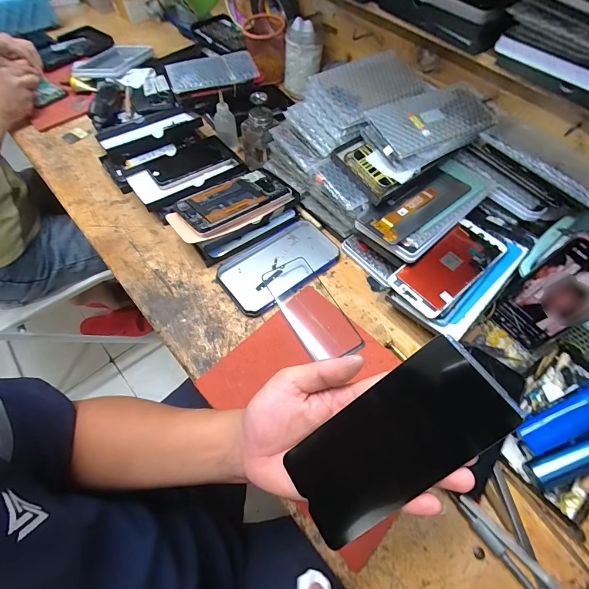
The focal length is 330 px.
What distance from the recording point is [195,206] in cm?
47.4

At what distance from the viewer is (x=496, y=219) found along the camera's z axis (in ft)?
1.585

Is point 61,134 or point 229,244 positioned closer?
point 229,244

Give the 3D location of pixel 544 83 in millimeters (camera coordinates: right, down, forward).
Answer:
(285, -241, 380)

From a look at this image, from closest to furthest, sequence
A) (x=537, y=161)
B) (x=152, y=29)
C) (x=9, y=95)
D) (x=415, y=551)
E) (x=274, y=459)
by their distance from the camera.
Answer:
(x=274, y=459) < (x=415, y=551) < (x=537, y=161) < (x=9, y=95) < (x=152, y=29)

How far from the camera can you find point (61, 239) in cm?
72.1

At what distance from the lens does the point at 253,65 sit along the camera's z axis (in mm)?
654

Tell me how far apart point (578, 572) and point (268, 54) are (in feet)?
3.057

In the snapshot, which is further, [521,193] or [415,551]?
[521,193]

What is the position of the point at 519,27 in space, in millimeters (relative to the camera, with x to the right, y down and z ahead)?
(247, -292, 365)

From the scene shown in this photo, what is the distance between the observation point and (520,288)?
41.2 centimetres

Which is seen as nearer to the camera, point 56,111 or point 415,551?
point 415,551

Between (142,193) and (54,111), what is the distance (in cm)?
23.6

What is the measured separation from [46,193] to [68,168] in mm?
292

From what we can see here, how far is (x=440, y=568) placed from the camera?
32.3cm

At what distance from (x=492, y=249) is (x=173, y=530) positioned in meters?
0.501

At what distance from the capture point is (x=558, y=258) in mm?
371

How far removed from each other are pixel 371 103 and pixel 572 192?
27.4cm

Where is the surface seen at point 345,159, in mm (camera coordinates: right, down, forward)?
(69, -183, 453)

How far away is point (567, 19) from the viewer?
33.2 cm

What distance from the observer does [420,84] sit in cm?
47.6

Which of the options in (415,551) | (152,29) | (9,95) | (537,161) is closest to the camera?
(415,551)

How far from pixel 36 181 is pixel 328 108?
699 millimetres
